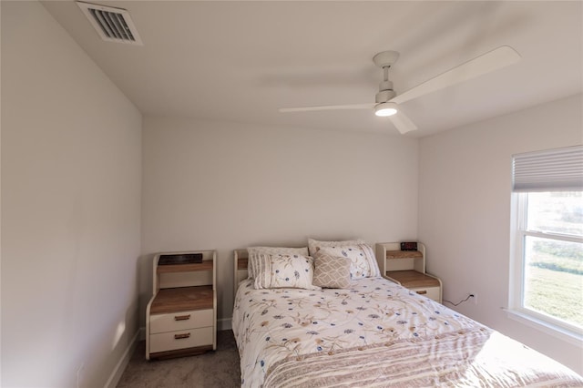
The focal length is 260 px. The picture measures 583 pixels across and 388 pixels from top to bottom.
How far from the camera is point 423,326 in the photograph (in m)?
1.81

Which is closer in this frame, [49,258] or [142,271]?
[49,258]

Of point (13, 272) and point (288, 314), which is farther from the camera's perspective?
point (288, 314)

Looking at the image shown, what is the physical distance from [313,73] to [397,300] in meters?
1.95

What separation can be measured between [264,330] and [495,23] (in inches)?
84.3

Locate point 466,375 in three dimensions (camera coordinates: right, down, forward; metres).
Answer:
(0.87, 0.90, 1.31)

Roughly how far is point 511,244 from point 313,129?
2.35m

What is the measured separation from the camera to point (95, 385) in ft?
5.75

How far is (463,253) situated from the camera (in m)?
2.98

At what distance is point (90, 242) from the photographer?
1695mm

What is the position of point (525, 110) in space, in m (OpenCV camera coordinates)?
(2.11, -0.75, 2.39)

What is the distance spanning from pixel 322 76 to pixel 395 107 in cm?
56

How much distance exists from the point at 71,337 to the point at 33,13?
5.35 feet

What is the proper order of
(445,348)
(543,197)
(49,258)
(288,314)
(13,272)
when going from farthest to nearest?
(543,197) → (288,314) → (445,348) → (49,258) → (13,272)

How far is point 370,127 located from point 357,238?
1395mm

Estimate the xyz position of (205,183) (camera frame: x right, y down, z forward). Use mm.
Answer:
(-958, -117, 2934)

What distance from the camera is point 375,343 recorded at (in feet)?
5.20

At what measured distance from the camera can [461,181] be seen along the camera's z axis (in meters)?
3.01

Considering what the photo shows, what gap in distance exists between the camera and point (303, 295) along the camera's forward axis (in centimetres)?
237

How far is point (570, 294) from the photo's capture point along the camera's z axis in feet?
7.09

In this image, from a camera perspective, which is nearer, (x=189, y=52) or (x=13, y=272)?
(x=13, y=272)

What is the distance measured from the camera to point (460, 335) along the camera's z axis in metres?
1.70

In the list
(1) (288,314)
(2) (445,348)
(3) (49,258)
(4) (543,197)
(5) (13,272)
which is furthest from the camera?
(4) (543,197)
